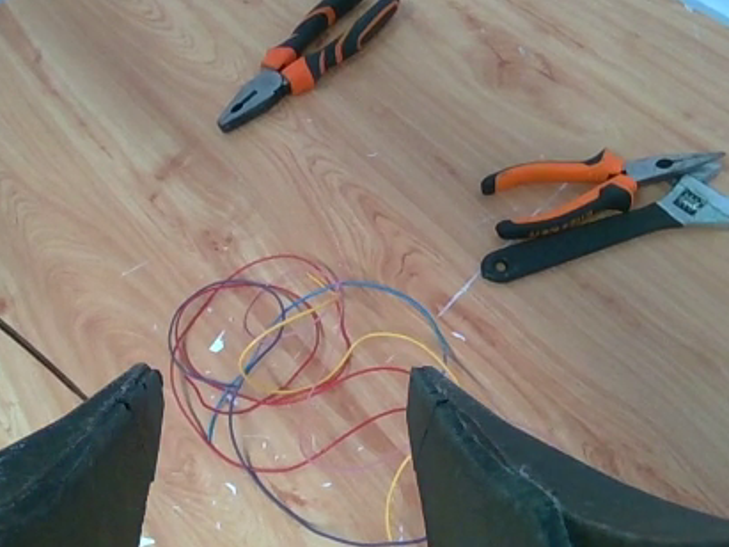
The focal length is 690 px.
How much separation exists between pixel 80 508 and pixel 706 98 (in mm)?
573

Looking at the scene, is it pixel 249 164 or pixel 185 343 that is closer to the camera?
pixel 185 343

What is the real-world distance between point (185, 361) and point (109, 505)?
14.29 inches

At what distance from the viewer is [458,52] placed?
0.59 m

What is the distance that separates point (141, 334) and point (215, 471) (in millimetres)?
114

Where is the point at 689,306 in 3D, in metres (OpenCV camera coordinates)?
(0.205, 0.021, 0.462)

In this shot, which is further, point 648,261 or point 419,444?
point 648,261

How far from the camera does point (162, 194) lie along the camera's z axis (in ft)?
1.75

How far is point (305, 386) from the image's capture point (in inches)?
17.43

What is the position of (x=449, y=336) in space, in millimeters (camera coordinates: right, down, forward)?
(54, 41, 457)

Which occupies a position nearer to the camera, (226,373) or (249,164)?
(226,373)

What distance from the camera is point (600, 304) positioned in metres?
0.47

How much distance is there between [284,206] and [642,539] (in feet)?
1.56

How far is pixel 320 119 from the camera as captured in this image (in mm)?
564

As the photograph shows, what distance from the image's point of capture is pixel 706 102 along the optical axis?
0.55 m

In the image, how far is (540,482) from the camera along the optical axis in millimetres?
86

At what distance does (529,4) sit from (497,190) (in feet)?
0.70

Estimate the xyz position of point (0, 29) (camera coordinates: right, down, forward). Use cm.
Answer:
(-36.2, -24.4, 65.5)

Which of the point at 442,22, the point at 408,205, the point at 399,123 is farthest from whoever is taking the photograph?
the point at 442,22

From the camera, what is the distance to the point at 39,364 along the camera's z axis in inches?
18.02

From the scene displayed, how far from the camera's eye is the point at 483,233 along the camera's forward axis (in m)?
0.50

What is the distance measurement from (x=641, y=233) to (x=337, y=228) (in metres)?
0.20

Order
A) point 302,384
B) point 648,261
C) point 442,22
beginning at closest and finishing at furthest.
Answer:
1. point 302,384
2. point 648,261
3. point 442,22
